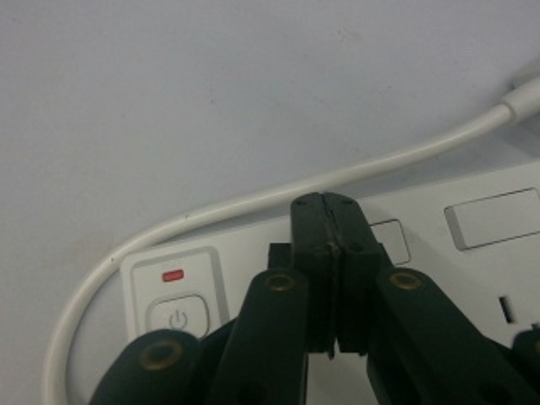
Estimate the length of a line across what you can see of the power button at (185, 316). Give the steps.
True size: about 1.9 cm
Opposite edges: (149, 316), (208, 316)
Size in the image = 208 - 149 = 59 px
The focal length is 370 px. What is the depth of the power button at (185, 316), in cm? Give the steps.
Depth = focal length * true size / size in the image = 370 * 1.9 / 59 = 11.9 cm
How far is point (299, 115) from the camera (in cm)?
15.5
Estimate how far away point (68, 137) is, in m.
0.163
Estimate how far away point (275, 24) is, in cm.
16.7
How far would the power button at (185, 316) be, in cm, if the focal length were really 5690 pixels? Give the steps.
Depth = focal length * true size / size in the image = 5690 * 1.9 / 59 = 183.2 cm
